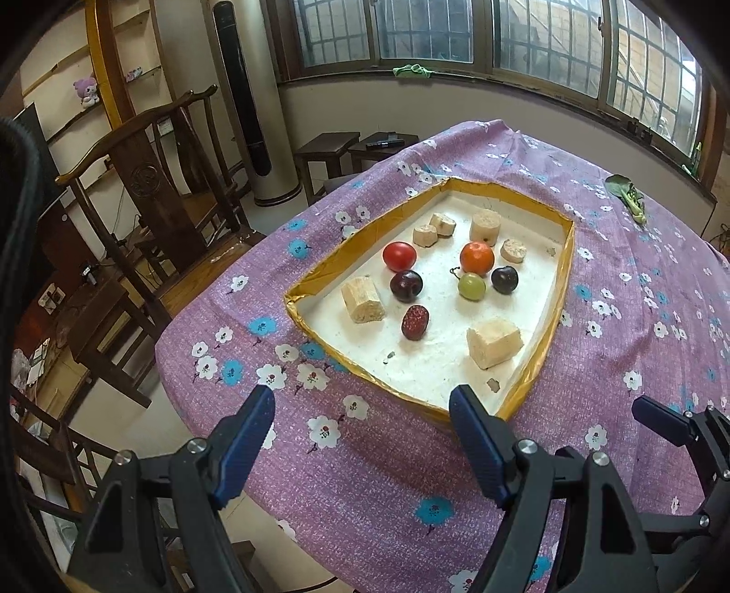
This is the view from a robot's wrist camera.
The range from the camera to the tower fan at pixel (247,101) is forty-eight inches.
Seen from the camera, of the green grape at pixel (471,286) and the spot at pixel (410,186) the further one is the spot at pixel (410,186).
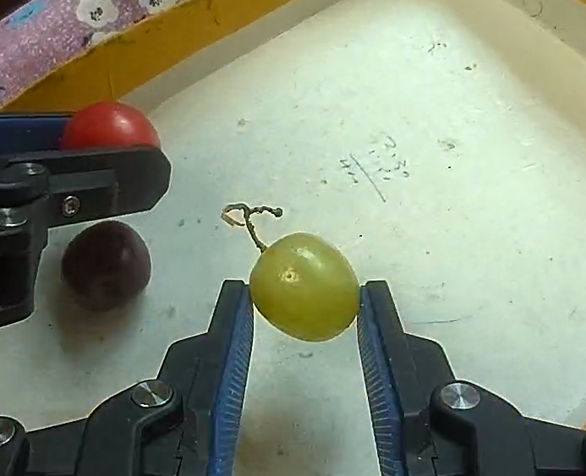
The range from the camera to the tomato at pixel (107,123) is six inches.
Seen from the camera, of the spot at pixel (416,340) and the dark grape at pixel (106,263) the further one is the dark grape at pixel (106,263).
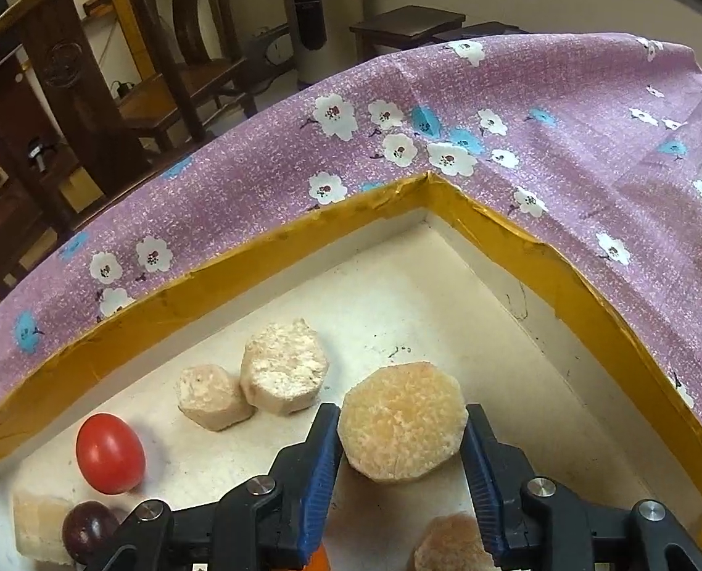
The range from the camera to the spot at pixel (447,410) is four inches.
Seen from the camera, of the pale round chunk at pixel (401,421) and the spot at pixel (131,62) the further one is the spot at pixel (131,62).
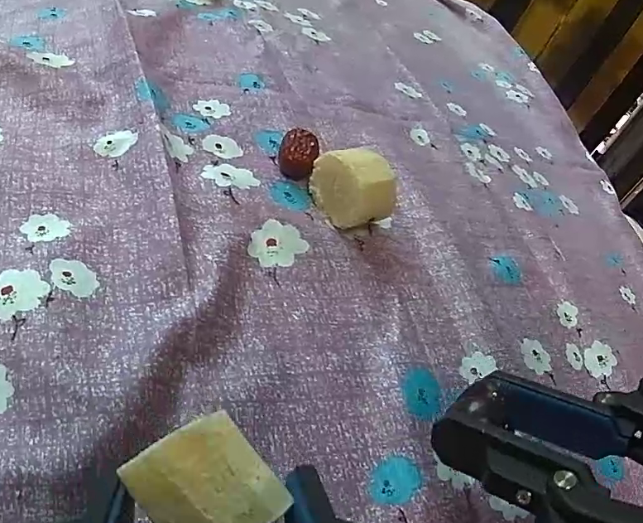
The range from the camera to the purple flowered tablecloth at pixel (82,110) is nine inches.
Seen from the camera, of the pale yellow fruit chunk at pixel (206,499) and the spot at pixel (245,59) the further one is the spot at pixel (245,59).
